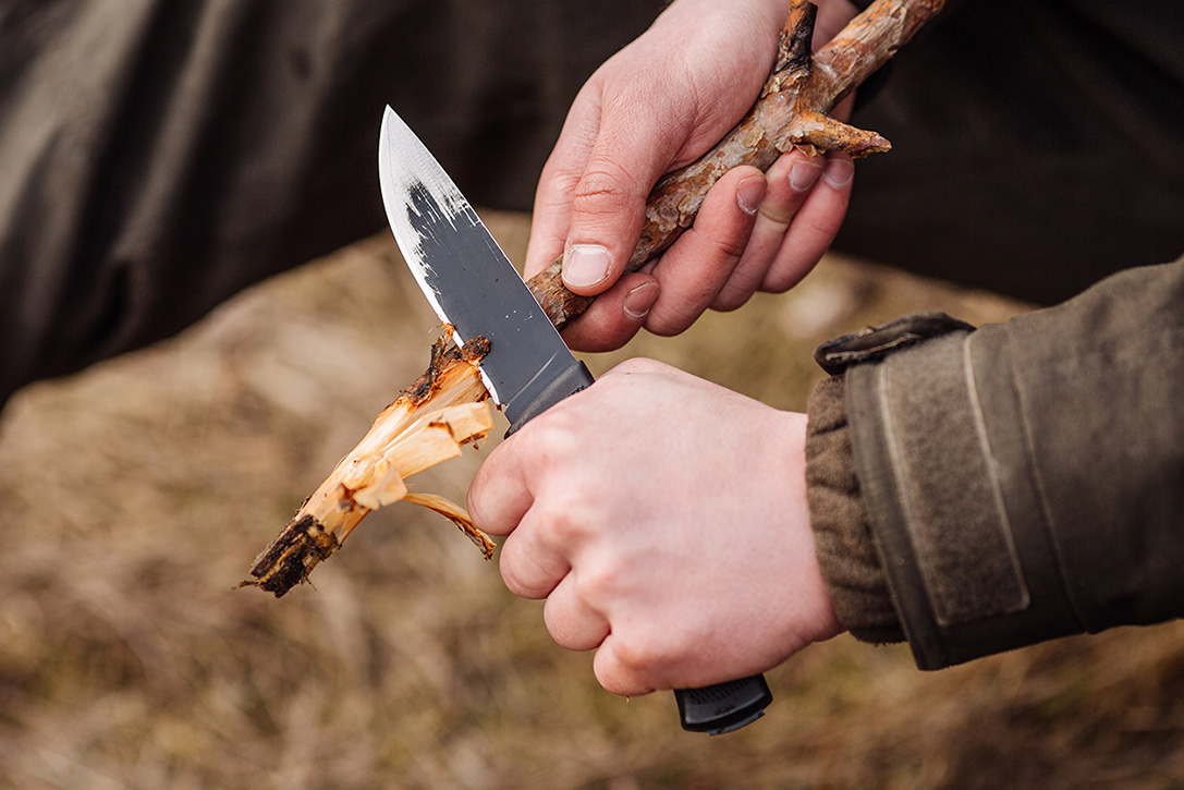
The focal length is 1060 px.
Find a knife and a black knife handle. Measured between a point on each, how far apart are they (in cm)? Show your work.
Knife: pixel (511, 339), depth ≈ 36.0 cm
Black knife handle: pixel (691, 703), depth ≈ 32.6 cm
Offset in the image plane ≈ 12.8 cm
Depth offset = 36.0 - 32.6 = 3.4 cm
Straight-line distance = √(offset in the image plane² + depth offset²) = √(12.8² + 3.4²) = 13.2 cm
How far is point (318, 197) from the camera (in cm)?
47.7
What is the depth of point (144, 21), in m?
0.434
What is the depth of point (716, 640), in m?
0.308
